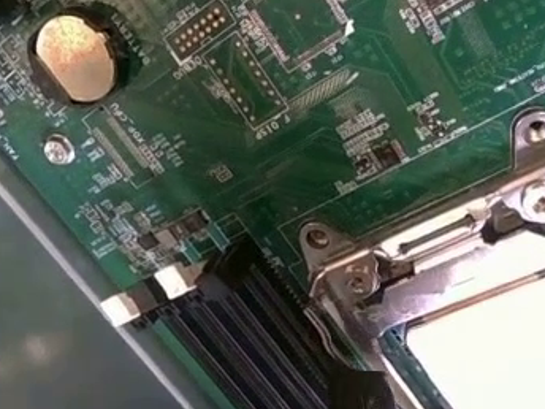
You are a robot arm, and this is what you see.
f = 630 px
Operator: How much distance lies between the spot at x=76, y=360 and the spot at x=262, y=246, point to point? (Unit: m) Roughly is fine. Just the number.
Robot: 0.06
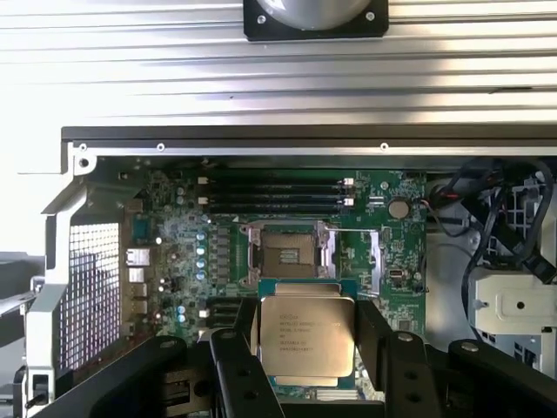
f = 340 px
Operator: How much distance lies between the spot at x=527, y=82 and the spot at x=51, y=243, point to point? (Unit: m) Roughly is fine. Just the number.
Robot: 0.48
